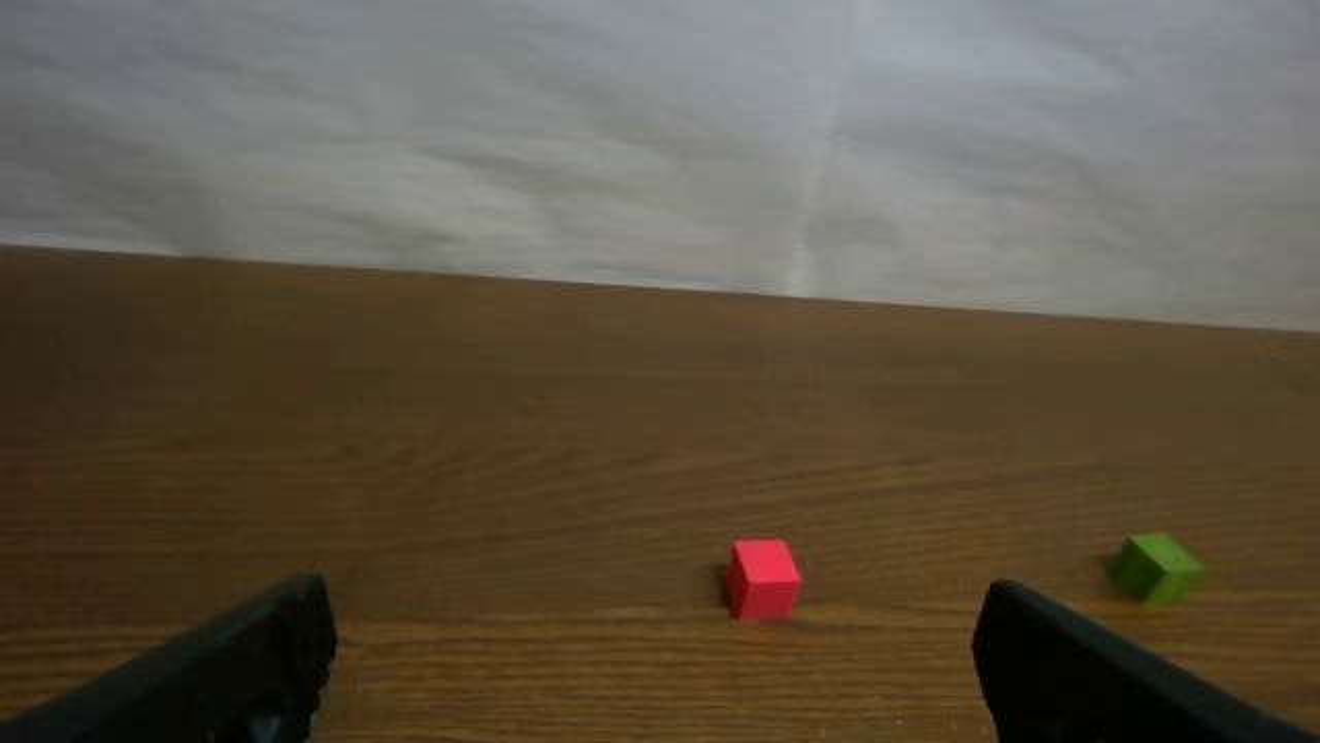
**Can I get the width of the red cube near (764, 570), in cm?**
About 3.3 cm

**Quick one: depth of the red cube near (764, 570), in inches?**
About 12.3 in

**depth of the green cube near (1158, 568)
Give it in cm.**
About 35.6 cm

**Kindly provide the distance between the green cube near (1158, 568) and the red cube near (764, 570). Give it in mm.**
About 224 mm

